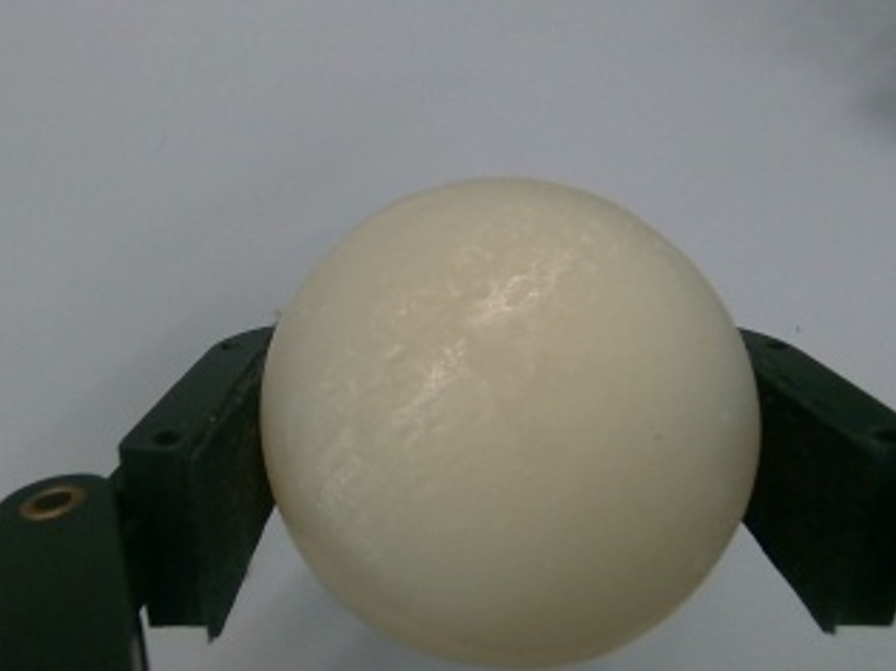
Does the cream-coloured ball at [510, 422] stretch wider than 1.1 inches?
Yes.

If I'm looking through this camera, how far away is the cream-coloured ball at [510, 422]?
Roughly 2.7 inches.

